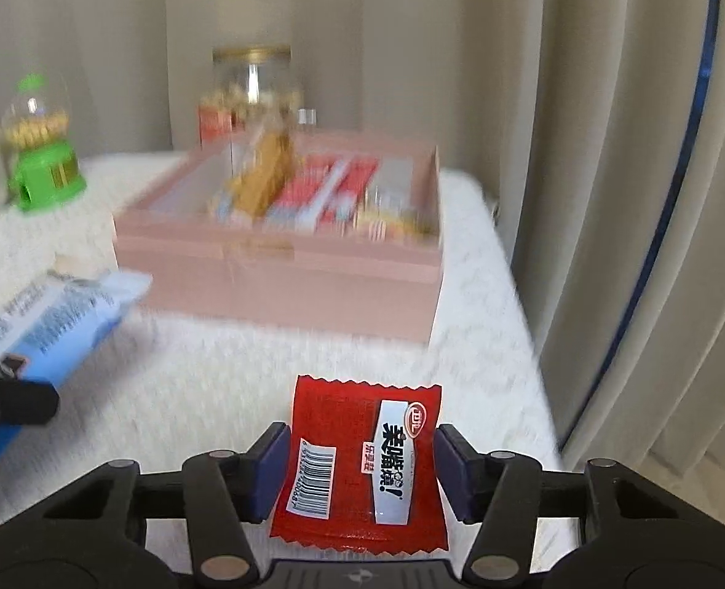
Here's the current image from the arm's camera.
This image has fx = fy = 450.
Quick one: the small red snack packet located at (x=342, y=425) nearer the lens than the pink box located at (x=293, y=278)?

yes

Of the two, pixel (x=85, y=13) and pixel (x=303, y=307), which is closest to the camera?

pixel (x=303, y=307)

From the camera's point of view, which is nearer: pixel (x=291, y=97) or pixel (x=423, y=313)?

pixel (x=423, y=313)

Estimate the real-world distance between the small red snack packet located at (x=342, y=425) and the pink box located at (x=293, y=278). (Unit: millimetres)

131 mm

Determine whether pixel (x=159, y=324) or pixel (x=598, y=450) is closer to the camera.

pixel (x=159, y=324)

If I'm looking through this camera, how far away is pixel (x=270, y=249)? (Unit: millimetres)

252 mm

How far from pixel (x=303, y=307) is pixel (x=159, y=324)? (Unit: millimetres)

92 mm

